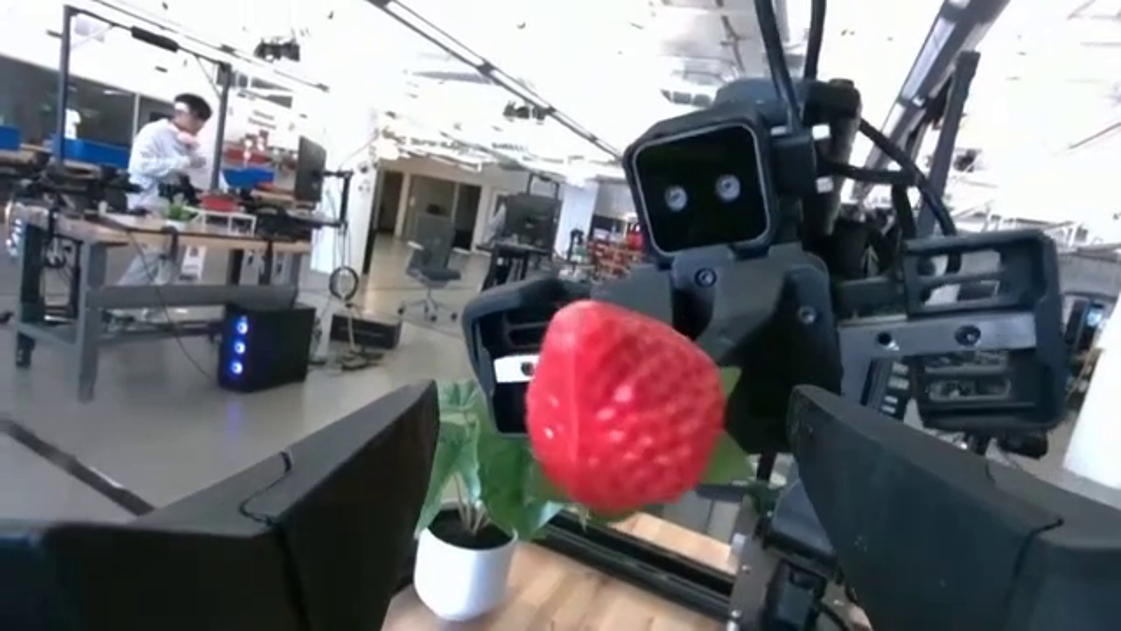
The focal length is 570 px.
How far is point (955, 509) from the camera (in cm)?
6.7
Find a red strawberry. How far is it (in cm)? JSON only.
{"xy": [624, 397], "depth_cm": 8.6}
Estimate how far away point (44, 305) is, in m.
3.268
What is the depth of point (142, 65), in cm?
385.9
